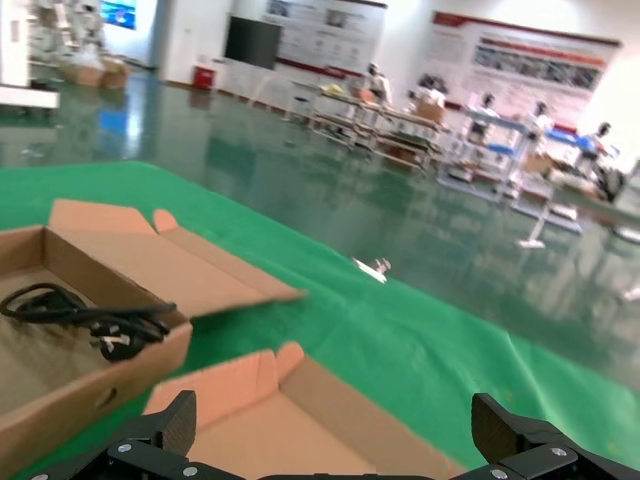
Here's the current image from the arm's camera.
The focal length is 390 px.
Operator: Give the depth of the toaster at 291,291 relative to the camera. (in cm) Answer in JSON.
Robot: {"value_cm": null}
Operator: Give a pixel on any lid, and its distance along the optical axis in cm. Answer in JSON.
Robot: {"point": [261, 421], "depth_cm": 34}
